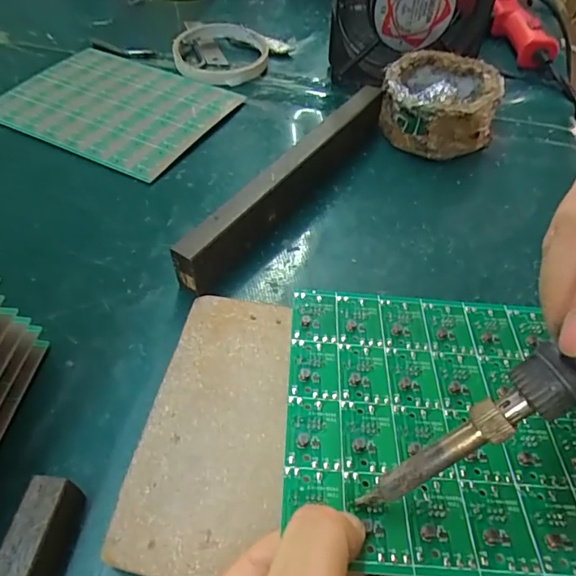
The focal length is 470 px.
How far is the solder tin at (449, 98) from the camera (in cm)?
35.7
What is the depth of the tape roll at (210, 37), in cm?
42.8
